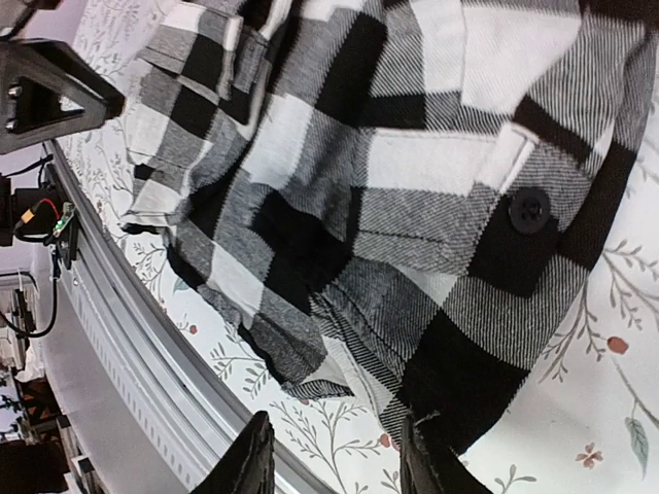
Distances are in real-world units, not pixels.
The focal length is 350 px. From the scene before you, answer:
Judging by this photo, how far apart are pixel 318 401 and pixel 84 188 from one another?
331mm

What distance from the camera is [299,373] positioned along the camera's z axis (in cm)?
13.9

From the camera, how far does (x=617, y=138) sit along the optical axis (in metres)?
0.072

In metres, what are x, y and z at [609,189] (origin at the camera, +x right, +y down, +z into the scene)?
(0.079, -0.016, 0.078)

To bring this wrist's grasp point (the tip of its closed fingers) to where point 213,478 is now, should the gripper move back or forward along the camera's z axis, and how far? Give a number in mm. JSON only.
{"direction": "back", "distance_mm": 34}

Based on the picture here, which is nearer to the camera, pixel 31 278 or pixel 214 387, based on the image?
pixel 214 387

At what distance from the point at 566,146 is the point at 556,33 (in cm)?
3.8

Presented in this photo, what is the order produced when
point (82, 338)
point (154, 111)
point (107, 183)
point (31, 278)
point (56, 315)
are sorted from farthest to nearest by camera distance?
point (31, 278) → point (56, 315) → point (82, 338) → point (107, 183) → point (154, 111)

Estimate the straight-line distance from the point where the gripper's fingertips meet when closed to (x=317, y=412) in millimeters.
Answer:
67

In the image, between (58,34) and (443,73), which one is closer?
(443,73)

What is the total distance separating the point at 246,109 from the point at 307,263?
0.081 meters

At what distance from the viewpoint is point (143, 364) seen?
0.249 meters

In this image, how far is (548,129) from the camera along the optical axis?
0.076m

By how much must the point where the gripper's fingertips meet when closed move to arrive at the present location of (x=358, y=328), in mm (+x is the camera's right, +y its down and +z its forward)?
(8, -25, 18)

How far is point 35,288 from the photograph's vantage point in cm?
53.8

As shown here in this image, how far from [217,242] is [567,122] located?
0.154 meters

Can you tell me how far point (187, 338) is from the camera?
208mm

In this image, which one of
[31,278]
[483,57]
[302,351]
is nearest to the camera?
[483,57]

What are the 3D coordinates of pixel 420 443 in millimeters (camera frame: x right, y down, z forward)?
(21, 46, 72)

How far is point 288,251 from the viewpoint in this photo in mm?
116

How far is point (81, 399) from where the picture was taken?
0.404m

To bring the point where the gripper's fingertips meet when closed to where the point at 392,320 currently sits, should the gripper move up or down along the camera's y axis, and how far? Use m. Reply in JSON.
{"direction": "up", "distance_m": 0.028}

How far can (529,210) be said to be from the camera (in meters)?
0.080

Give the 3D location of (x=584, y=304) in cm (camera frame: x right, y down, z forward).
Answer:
(8.2, 1.9, 9.2)

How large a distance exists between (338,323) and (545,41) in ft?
0.378

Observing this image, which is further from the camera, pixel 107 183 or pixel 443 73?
pixel 107 183

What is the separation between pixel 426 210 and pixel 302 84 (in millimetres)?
64
